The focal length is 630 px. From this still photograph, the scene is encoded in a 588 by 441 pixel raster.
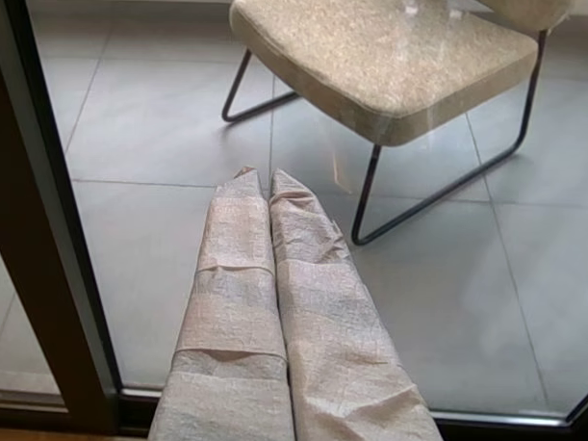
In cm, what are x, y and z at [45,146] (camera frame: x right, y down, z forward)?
(-29.0, -8.6, 71.2)

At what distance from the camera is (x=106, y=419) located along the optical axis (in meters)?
1.169

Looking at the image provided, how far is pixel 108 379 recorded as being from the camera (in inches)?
43.73

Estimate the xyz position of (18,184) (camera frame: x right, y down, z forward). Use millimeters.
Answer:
(-316, -41, 694)

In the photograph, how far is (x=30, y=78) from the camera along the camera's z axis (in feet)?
2.123

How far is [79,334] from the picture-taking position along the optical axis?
0.939 meters

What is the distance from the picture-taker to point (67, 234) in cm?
82.5

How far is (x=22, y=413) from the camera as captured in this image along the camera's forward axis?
46.51 inches

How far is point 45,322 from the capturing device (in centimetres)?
91.1

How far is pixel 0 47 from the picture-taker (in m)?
0.575

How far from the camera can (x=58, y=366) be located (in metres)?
1.016
